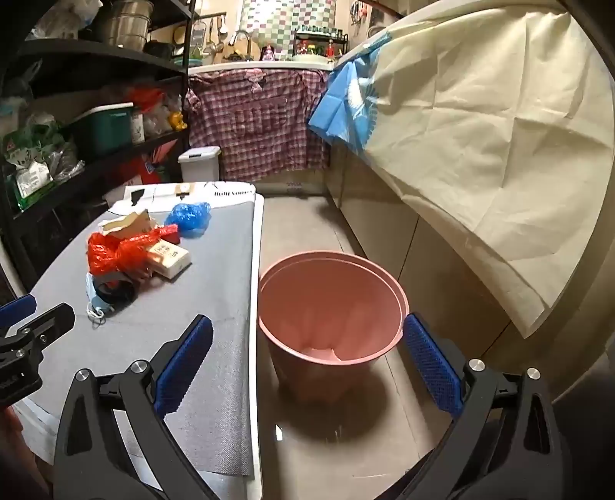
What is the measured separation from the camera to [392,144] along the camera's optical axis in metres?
0.43

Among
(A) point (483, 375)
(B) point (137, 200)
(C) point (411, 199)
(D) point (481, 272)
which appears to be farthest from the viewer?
(B) point (137, 200)

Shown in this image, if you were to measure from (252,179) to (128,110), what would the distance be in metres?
0.82

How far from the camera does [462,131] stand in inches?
9.76

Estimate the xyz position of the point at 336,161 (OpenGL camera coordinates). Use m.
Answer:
(0.145, 0.441, -1.091)

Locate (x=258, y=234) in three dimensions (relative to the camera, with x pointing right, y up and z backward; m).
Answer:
(-0.090, 0.032, -0.436)

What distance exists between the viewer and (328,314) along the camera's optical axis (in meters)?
0.52

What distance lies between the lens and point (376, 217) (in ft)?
2.24

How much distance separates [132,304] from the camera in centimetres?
26.2

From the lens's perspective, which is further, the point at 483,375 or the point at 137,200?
the point at 137,200

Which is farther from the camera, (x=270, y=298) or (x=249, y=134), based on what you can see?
(x=249, y=134)

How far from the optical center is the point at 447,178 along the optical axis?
0.932 feet

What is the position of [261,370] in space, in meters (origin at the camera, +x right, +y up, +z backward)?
(-0.108, -0.282, -0.509)

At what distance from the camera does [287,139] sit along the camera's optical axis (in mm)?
1201

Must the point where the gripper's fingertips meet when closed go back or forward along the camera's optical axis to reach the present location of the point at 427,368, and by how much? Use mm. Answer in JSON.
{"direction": "back", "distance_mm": 49}

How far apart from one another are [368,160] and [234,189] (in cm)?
36.1

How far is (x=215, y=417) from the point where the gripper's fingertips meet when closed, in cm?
13.7

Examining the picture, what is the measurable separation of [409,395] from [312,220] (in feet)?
3.01

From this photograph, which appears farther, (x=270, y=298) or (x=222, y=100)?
(x=222, y=100)

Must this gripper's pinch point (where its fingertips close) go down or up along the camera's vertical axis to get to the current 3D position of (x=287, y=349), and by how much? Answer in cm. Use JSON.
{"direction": "down", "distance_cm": 8.3}

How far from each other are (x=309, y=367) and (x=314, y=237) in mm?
804

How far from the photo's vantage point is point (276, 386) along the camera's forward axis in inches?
18.83

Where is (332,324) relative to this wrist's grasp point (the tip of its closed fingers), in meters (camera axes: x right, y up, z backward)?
(0.059, -0.133, -0.405)

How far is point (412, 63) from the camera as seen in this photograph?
311 mm

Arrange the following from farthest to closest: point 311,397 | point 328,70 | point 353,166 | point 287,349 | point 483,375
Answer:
1. point 328,70
2. point 353,166
3. point 311,397
4. point 287,349
5. point 483,375

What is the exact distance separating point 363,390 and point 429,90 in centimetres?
64.9

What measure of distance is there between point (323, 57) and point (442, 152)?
1.26 m
